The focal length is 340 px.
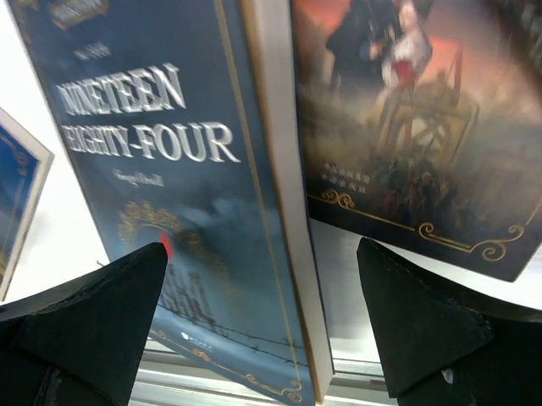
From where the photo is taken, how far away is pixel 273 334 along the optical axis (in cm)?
14.9

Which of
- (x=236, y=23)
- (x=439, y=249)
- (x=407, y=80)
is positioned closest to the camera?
(x=236, y=23)

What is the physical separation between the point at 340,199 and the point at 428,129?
0.140 feet

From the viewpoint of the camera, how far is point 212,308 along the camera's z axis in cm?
16.5

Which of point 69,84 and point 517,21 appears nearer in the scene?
point 517,21

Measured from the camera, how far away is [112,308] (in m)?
0.099

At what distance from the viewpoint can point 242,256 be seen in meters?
0.134

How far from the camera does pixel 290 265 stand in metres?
0.126

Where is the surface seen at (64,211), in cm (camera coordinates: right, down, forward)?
(-14.5, 0.4, 23.1)

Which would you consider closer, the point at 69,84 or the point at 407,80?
the point at 407,80

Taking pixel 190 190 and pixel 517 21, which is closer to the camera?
pixel 517 21

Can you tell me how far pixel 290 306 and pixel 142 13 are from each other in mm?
116

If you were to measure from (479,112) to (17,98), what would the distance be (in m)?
0.244

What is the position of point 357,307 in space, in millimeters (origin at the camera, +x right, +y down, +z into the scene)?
(47, 57, 185)

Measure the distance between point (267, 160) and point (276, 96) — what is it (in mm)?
20

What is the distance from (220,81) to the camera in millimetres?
100

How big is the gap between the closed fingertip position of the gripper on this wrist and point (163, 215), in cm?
4.7

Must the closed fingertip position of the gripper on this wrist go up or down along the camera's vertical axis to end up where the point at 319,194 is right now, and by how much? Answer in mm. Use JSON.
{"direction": "up", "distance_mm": 24}

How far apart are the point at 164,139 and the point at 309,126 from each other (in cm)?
5.6

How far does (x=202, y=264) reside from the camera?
0.496 feet

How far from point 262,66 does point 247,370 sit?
5.85 inches

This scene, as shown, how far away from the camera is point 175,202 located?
141 mm

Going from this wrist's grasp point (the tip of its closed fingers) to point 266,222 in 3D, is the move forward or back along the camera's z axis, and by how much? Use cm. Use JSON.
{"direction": "back", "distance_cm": 2.9}

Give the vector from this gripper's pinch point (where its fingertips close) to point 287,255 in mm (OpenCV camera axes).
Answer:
(11, 0, -25)

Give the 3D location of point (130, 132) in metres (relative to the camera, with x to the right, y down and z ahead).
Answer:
(-0.058, -0.030, 0.136)

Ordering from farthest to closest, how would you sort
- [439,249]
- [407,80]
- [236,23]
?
[439,249], [407,80], [236,23]

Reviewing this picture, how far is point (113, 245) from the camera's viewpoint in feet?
0.666
